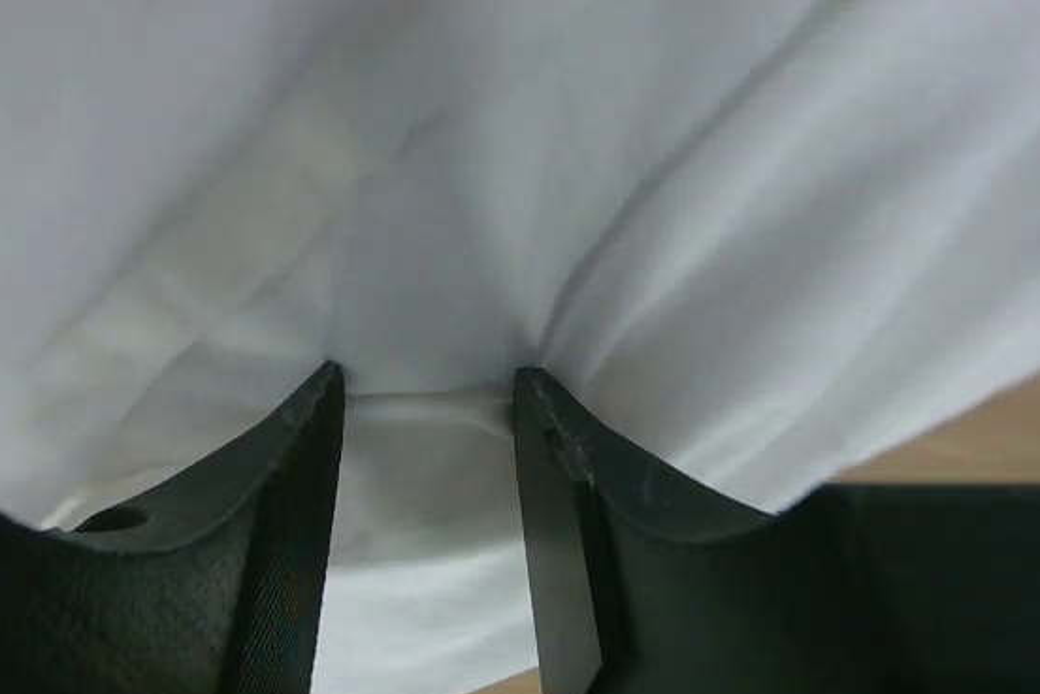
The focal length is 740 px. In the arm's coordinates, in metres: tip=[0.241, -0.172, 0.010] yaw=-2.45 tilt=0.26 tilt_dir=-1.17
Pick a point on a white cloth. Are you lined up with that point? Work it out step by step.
White cloth: at (667, 119)
Where the gripper would land: (432, 371)
Offset right in the picture ≈ 0.041 m
Offset up in the picture ≈ 0.052 m
Picture right, in the arm's axes = (cos(yaw), sin(yaw)) = (cos(-2.45), sin(-2.45)) = (-0.770, -0.638)
Picture up, in the arm's axes = (-sin(yaw), cos(yaw)) = (0.638, -0.770)
Move = offset right · picture right + offset up · picture up = 0.041 · (-0.770, -0.638) + 0.052 · (0.638, -0.770) = (0.002, -0.066) m
Target = tip + move = (0.241, -0.172) + (0.002, -0.066) = (0.243, -0.238) m
Length of the move = √(0.002² + (-0.066)²) = 0.066 m
Lined up (within 0.02 m)? 0.066 ≥ 0.02, so no
